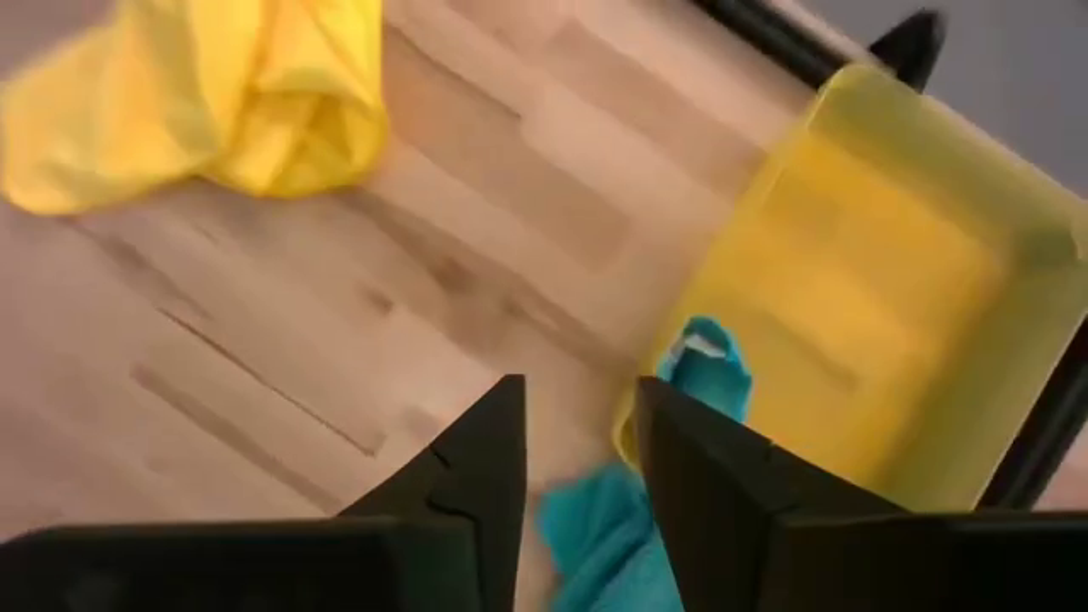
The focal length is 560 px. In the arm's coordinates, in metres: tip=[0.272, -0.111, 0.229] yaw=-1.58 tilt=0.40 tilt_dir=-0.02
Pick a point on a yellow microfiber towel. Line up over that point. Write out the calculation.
Yellow microfiber towel: at (221, 90)
Going straight down, the gripper lands at: (558, 349)
Offset right in the image ≈ -0.201 m
Offset up in the image ≈ 0.155 m
Image right, in the arm's axes = (cos(yaw), sin(yaw)) = (cos(-1.58), sin(-1.58)) = (-0.009, -1.000)
Image up, in the arm's axes = (-sin(yaw), cos(yaw)) = (1.000, -0.009)
Move = offset right × image right + offset up × image up = -0.201 × (-0.009, -1.000) + 0.155 × (1.000, -0.009) = (0.157, 0.200) m
Target = tip + move = (0.272, -0.111) + (0.157, 0.200) = (0.429, 0.089) m
Length of the move = √(0.157² + 0.200²) = 0.254 m
Already lined up (within 0.02 m)? 0.254 ≥ 0.02, so no
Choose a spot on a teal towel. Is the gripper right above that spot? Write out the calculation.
Teal towel: at (595, 517)
Going straight down, the gripper lands at: (558, 349)
Offset right in the image ≈ 0.024 m
Offset up in the image ≈ -0.106 m
Image right, in the arm's axes = (cos(yaw), sin(yaw)) = (cos(-1.58), sin(-1.58)) = (-0.009, -1.000)
Image up, in the arm's axes = (-sin(yaw), cos(yaw)) = (1.000, -0.009)
Move = offset right × image right + offset up × image up = 0.024 × (-0.009, -1.000) + (-0.106) × (1.000, -0.009) = (-0.106, -0.023) m
Target = tip + move = (0.272, -0.111) + (-0.106, -0.023) = (0.166, -0.134) m
Length of the move = √((-0.106)² + (-0.023)²) = 0.108 m
Lined up (within 0.02 m)? 0.108 ≥ 0.02, so no
